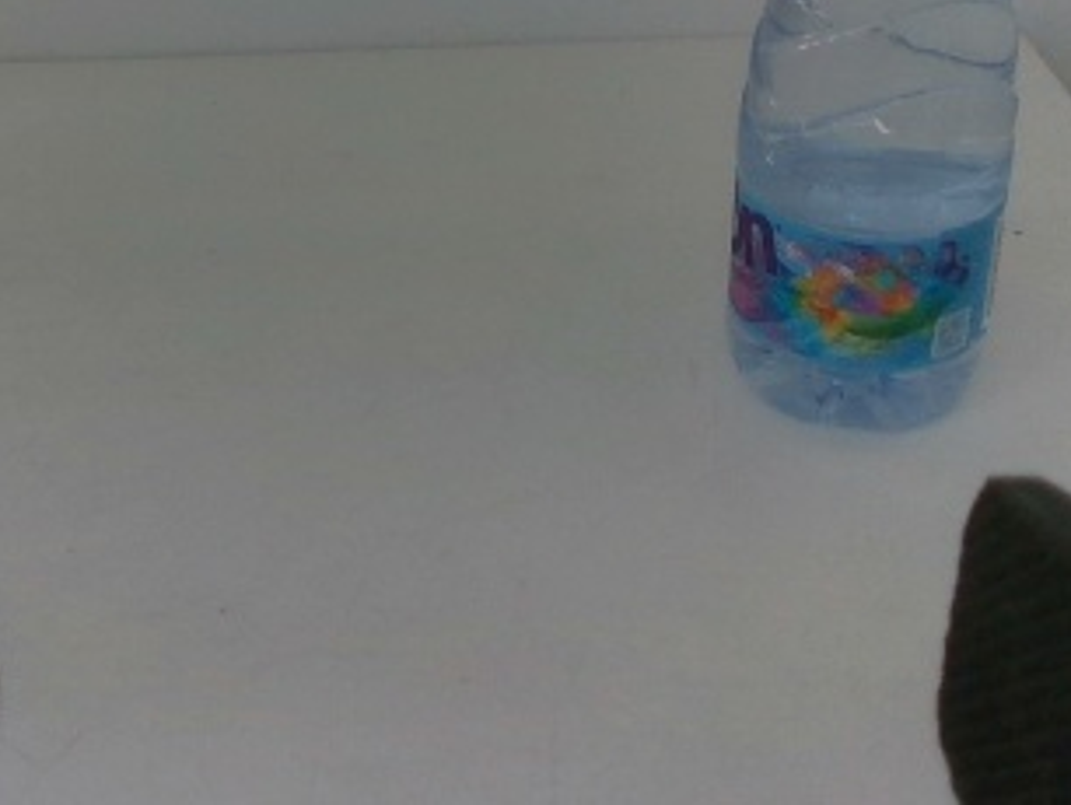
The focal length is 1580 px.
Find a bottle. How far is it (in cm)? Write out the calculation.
Location: (880, 89)
Edge pixels: (749, 73), (1016, 103)
Size in the image = sqrt((1016 - 749)^2 + (103 - 73)^2) = 269 px
Actual size ≈ 6.2 cm
Depth = focal length * actual size / size in the image = 1580 * 6.2 / 269 = 36.4 cm
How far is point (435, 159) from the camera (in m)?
0.563
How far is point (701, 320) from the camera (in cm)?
46.3
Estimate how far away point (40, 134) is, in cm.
59.3
